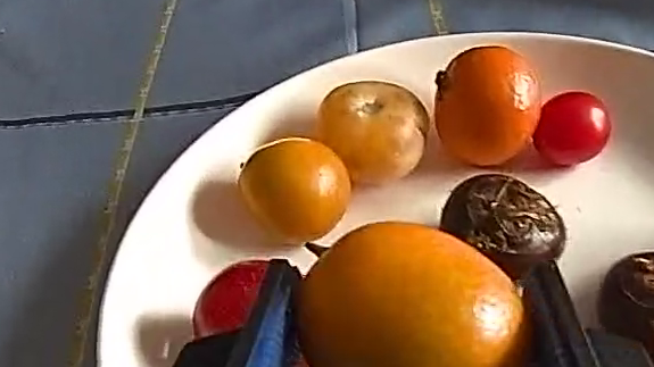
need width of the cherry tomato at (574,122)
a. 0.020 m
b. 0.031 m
b
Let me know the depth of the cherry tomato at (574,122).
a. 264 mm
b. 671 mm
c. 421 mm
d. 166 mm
a
